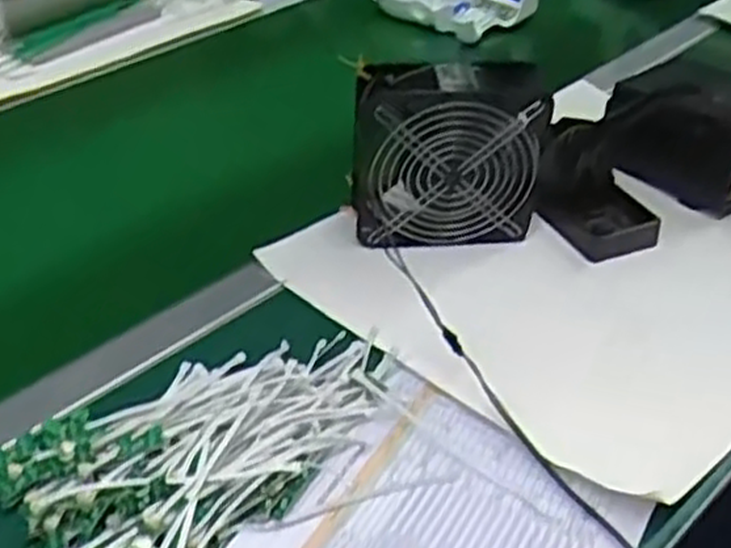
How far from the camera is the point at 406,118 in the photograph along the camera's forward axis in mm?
670

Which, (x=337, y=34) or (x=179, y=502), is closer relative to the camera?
(x=179, y=502)

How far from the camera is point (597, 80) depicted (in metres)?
0.923

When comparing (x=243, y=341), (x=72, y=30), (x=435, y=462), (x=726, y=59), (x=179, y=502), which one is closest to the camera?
(x=179, y=502)

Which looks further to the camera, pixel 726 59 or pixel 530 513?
pixel 726 59

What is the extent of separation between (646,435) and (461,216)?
9.77 inches

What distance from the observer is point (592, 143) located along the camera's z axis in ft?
2.454

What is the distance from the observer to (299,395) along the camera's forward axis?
0.599 meters

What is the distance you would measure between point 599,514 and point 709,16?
26.55 inches

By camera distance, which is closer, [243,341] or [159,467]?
[159,467]

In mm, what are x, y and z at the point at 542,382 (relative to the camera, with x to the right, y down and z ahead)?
(145, 89, 735)

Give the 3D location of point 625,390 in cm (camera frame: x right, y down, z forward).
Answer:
(21.2, 9.5, 73.7)

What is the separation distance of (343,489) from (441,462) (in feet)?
0.230

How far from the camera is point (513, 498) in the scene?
56.1cm

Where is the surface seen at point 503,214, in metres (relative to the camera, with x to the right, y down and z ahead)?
(0.111, -0.048, 0.728)

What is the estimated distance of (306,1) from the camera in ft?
3.768

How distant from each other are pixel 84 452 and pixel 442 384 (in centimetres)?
24.9

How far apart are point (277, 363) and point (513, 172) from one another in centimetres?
23.8

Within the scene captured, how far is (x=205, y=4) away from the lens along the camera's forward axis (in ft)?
3.758

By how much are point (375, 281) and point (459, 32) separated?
17.73 inches

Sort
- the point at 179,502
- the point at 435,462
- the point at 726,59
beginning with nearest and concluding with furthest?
1. the point at 179,502
2. the point at 435,462
3. the point at 726,59

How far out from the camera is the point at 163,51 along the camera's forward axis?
1.034 metres

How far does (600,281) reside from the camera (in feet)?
2.400
